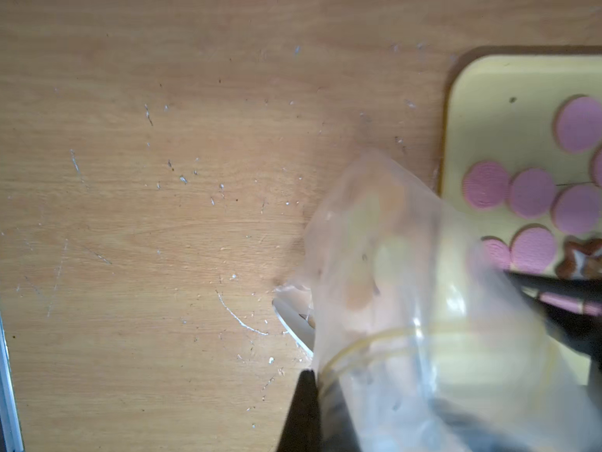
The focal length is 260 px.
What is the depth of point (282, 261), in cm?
25.8
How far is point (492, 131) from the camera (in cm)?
23.8
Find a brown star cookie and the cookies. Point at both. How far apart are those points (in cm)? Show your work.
Brown star cookie: at (583, 262), depth ≈ 25.6 cm
Cookies: at (576, 210), depth ≈ 24.9 cm
Gap across the image ≈ 5.0 cm
Depth gap = 25.6 - 24.9 = 0.7 cm
Total distance = √(gap across the image² + depth gap²) = √(5.0² + 0.7²) = 5.0 cm
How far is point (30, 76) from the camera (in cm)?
22.9
